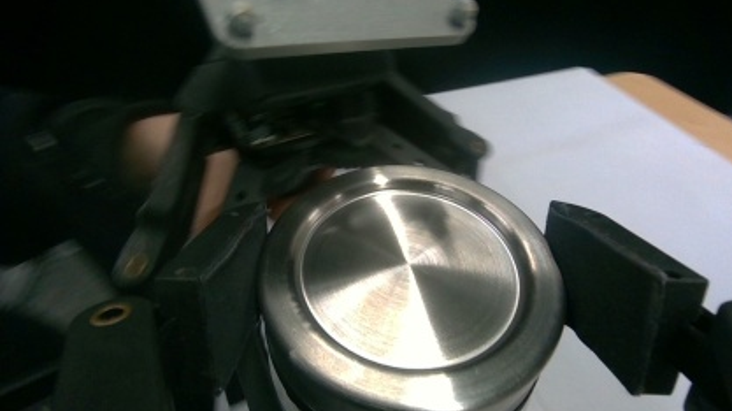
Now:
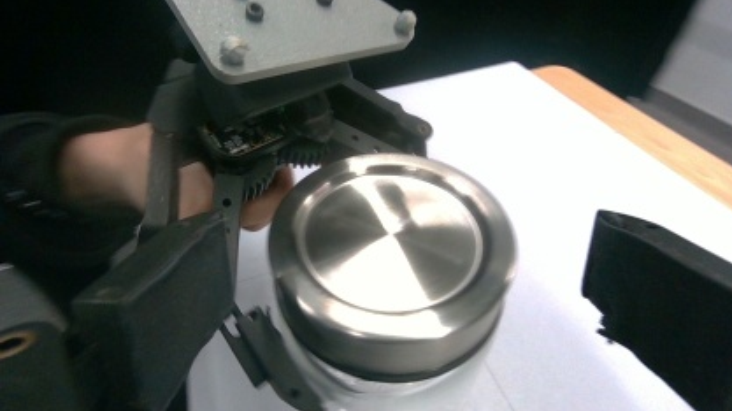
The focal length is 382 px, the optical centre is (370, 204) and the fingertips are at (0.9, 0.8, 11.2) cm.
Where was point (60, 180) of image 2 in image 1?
[119, 161]
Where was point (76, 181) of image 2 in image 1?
[133, 163]
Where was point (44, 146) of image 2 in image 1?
[111, 129]
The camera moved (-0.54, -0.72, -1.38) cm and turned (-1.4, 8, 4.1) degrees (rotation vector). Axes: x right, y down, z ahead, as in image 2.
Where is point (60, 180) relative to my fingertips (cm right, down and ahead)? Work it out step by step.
Match in image 1: (119, 161)
Lens distortion: small
Without the rotation = (119, 161) rotated by (1.4, -8, -4.1) degrees = (30, 168)
Parallax in x = 30 − 60 = -30 px
Pixels from centre = 30 − 370 = -340 px
Depth = (focal length × move right − pixels from centre × move ahead) ÷ parallax = (382 × (-0.54) − (-340) × (-1.38)) ÷ (-30) = (-206.28 − 469.2) ÷ (-30) = -675.48 ÷ (-30) = 22.5 cm
Right of the camera ≈ -18.5 cm
Down from the camera ≈ -1.5 cm
From the fingertips = (right, down, depth) − fingertips = (-18.5, -1.5, 22.5) − (0.9, 0.8, 11.2) = (-19.4, -2.3, 11.3) cm
If I closed now, would that point be between the fingertips? no
